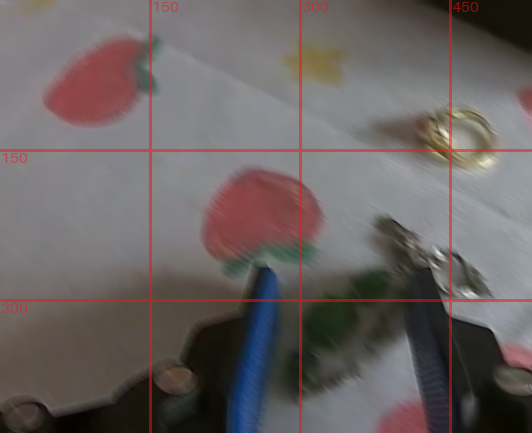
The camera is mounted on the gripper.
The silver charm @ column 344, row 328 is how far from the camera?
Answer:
About 5.0 inches.
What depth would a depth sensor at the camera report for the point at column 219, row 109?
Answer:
About 6.9 inches.
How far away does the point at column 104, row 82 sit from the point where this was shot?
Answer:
About 7.6 inches.
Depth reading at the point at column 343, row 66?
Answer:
About 7.0 inches.
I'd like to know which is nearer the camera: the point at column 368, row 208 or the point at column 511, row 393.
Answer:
The point at column 511, row 393.
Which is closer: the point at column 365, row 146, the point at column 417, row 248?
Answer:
The point at column 417, row 248.
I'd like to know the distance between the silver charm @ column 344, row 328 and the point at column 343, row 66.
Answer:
About 3.8 inches.
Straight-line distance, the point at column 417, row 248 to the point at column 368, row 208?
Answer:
About 0.7 inches.
